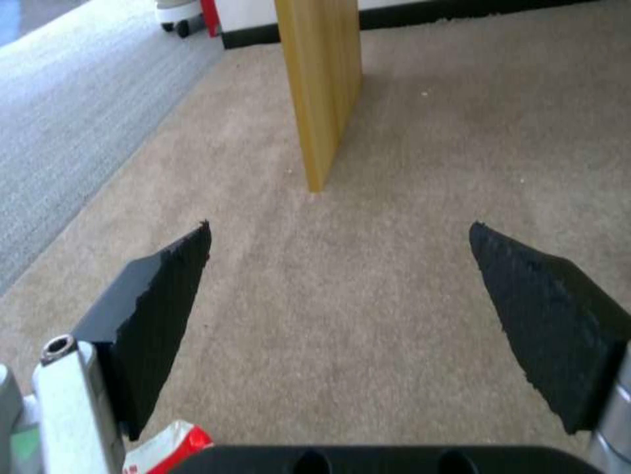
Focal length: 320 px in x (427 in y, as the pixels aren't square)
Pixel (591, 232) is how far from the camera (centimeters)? 43.4 centimeters.
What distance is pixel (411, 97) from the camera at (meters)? 0.747 meters.
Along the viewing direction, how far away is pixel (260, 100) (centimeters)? 90.7 centimeters.
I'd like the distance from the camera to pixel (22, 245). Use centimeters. 70.4 centimeters.
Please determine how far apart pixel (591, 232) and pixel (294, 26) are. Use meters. 0.463 meters.
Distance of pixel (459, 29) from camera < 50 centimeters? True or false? False.
